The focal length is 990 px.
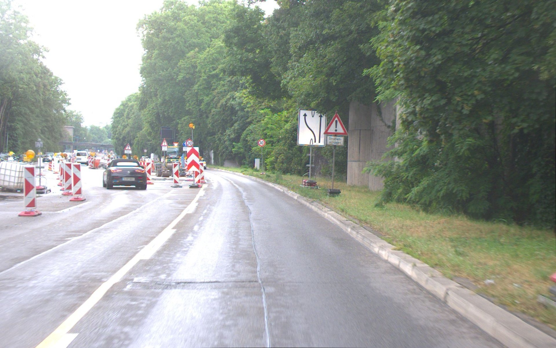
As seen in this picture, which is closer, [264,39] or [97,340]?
[97,340]

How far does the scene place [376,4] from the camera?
4429 cm

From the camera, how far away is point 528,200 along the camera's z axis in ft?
78.2

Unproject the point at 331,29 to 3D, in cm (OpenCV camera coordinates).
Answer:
(235, -593, 4198)

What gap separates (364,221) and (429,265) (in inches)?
325

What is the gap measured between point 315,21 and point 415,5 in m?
35.1

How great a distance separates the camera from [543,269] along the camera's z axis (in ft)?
34.8

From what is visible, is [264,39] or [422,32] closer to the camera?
[422,32]

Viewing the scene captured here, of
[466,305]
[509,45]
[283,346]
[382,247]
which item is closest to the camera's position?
[283,346]

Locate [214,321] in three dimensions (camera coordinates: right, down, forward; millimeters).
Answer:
(-572, 1384, 9155)

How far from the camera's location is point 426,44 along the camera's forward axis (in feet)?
58.3

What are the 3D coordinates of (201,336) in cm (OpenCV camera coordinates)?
(-64, 140, 842)

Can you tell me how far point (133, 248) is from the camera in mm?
16006

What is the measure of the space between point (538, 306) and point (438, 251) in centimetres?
453

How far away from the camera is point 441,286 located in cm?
1092

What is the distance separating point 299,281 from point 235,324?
328 centimetres

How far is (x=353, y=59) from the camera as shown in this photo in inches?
1872

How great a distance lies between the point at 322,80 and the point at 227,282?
1225 inches

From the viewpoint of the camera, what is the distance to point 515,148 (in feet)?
86.0

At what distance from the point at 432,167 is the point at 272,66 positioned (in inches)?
1721

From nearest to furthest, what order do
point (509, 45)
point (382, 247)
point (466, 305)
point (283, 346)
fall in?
point (283, 346), point (466, 305), point (382, 247), point (509, 45)

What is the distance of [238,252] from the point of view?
15.6 meters

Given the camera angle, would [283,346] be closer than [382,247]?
Yes
